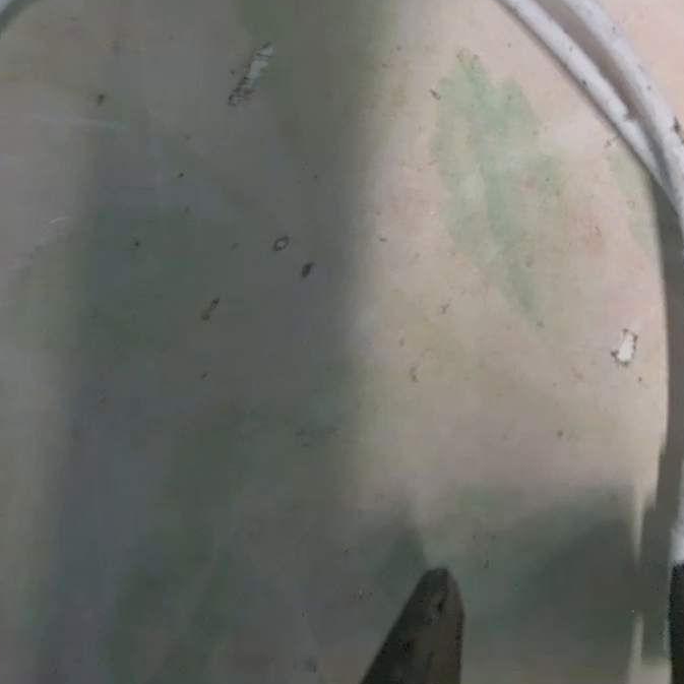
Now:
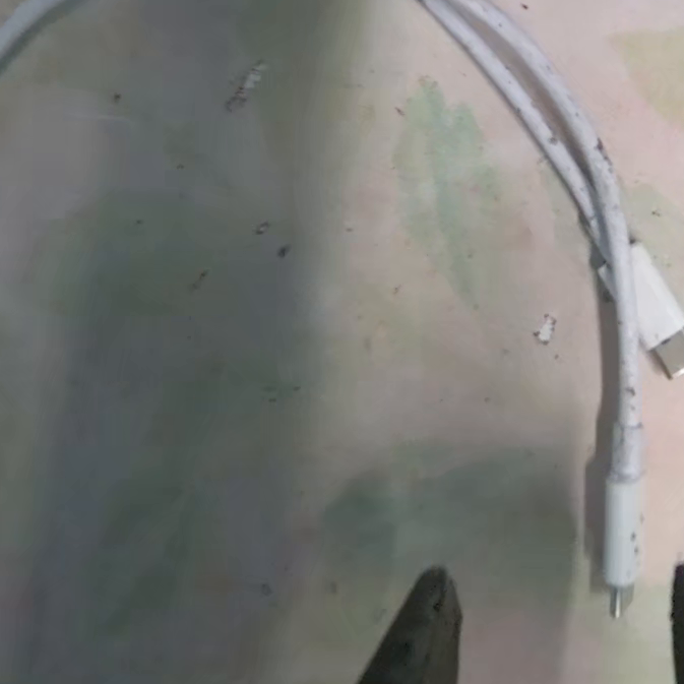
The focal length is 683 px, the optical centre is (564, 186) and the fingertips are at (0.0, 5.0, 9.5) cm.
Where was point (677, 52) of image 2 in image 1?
out of view
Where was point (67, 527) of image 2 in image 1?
[79, 601]
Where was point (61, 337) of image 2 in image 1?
[57, 383]
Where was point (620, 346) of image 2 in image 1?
out of view
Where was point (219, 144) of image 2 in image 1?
[223, 146]
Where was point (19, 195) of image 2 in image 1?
out of view
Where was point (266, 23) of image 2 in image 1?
out of view
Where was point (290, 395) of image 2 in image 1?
[325, 439]
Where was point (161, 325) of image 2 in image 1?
[170, 363]
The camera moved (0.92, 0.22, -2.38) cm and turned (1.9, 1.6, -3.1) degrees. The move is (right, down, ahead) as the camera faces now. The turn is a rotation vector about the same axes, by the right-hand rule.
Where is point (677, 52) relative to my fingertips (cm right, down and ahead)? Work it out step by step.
Match in image 1: out of view, so can't triangulate
Estimated depth ≈ 13.6 cm
Right of the camera ≈ 2.3 cm
Down from the camera ≈ -2.5 cm
From the fingertips = (right, down, depth) - fingertips = (2.3, -2.5, 13.6) - (0.0, 5.0, 9.5) = (2.3, -7.5, 4.1) cm
If I closed now, would that point be between the fingertips? no
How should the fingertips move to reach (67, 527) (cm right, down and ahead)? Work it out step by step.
Match in image 1: (79, 601)
Lens distortion: small
Corrected for the turn = (79, 601) rotated by (-1.9, -1.6, 3.1) degrees = (16, 613)
Parallax in y = 613 - 527 = 86 px
Pixels from centre = 613 - 186 = 427 px
Depth = (focal length · move down - pixels from centre · move ahead) / parallax = (683 · 0.22 - 427 · (-2.38)) / 86 = (150.26 - (-1016.26)) / 86 = 1166.52 / 86 = 13.6 cm
Right of the camera ≈ -9.9 cm
Down from the camera ≈ 6.3 cm
From the fingertips = (right, down, depth) - fingertips = (-9.9, 6.3, 13.6) - (0.0, 5.0, 9.5) = (-9.9, 1.3, 4.1) cm
If I closed now, would that point be between the fingertips? no
